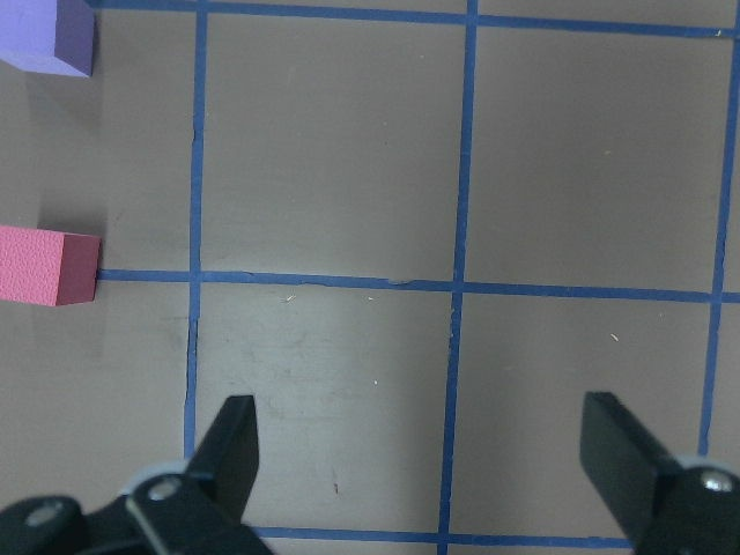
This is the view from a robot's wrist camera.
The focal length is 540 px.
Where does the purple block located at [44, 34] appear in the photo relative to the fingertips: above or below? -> above
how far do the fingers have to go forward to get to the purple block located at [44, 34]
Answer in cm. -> approx. 29.7 cm
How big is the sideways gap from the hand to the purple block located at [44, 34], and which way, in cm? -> 28.1 cm to the left
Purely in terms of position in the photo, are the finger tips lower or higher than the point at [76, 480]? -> higher
